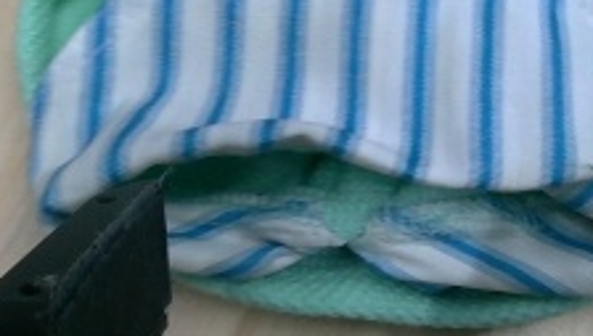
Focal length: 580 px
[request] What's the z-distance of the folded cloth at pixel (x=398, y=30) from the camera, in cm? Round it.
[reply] 13
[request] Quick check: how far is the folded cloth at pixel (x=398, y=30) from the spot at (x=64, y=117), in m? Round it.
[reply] 0.08
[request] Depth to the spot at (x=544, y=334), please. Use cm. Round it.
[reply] 13
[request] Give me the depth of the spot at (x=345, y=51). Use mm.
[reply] 133
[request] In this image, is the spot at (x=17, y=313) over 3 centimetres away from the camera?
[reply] Yes.
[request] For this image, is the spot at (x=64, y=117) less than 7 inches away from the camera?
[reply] Yes.
